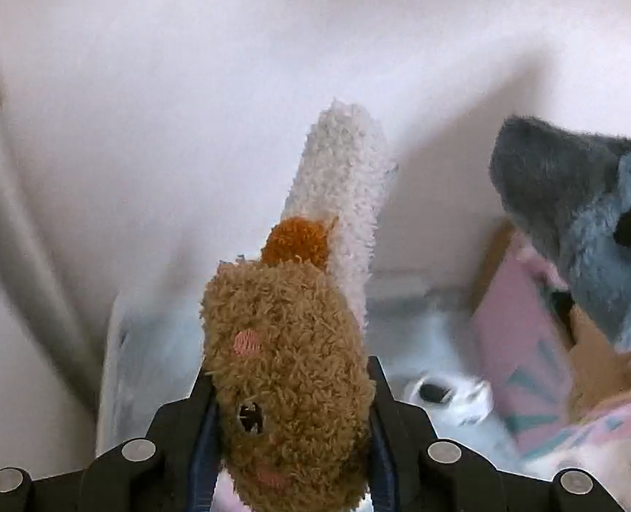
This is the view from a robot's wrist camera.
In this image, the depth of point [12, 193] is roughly 0.262 m.
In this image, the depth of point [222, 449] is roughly 0.095 m.
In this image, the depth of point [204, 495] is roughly 0.076 m.
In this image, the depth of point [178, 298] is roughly 0.378 m.
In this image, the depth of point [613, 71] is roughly 0.281 m.
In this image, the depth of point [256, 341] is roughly 0.097 m.
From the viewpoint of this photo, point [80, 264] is 0.331 m away.
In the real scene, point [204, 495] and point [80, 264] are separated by 0.309 m, point to point.
